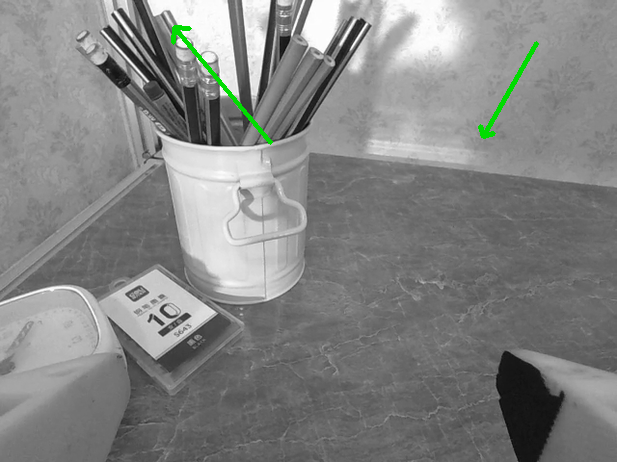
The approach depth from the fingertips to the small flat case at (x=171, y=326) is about 0.110 metres.
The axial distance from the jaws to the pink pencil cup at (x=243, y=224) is 0.131 metres.
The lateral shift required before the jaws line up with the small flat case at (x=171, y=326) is 0.082 metres left.
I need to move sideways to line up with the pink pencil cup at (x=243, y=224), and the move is 0.038 metres left.
